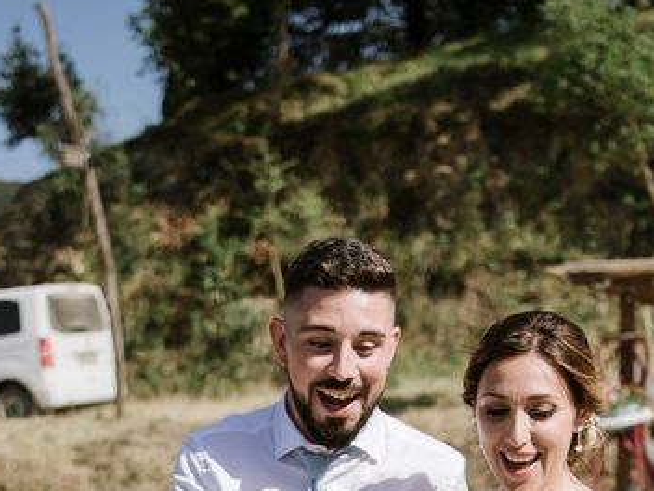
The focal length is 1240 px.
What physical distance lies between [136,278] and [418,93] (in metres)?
7.51

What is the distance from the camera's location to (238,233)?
86.5ft

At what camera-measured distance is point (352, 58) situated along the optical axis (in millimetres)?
33648

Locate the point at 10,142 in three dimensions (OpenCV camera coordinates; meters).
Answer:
(-7.22, -2.35, 28.14)

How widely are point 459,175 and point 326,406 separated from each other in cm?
2293

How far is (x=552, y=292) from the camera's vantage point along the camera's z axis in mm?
22392

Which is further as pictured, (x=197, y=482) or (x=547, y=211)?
(x=547, y=211)

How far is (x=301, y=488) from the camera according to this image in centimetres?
278

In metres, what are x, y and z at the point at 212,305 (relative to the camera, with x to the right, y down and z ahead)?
(-2.26, 1.20, 24.56)

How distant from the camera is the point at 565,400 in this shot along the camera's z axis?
2.54 meters

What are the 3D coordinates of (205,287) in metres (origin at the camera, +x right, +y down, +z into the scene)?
(-2.43, 0.84, 24.79)

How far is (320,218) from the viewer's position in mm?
25234

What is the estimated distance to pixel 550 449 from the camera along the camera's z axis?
99.6 inches

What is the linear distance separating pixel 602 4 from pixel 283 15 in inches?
354

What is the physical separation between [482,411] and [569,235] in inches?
845

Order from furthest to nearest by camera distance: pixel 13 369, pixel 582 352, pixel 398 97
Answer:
pixel 398 97
pixel 13 369
pixel 582 352

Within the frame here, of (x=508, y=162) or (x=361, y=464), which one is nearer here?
(x=361, y=464)

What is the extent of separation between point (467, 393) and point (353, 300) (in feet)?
1.06

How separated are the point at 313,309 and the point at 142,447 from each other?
537 inches

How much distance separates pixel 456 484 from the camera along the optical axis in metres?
2.99

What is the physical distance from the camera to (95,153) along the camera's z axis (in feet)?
87.1

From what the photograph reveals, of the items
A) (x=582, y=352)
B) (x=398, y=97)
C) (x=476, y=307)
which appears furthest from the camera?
(x=398, y=97)

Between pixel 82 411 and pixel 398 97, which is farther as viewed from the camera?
pixel 398 97
